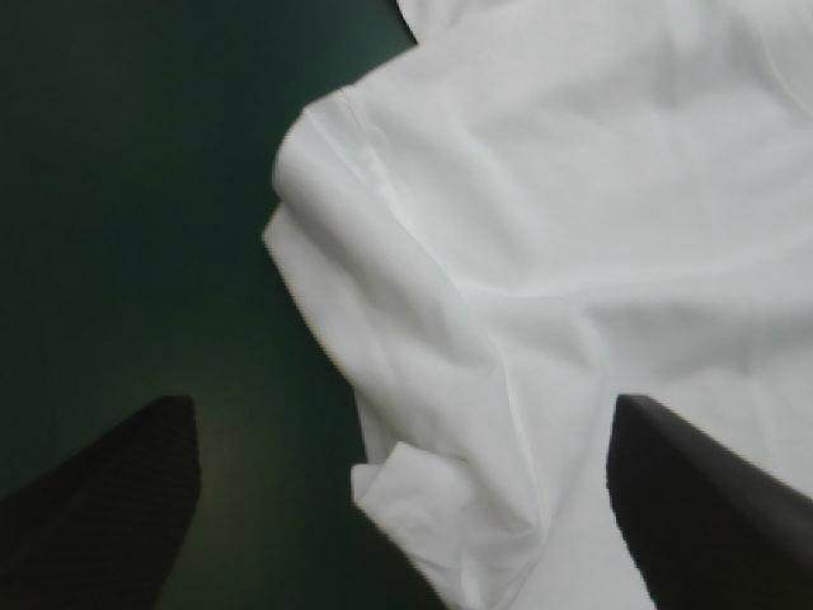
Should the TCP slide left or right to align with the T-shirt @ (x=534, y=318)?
right
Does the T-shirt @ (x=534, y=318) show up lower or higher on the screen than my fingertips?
higher
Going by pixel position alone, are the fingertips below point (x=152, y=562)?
no
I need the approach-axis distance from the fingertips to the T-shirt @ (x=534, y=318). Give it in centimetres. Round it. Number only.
13
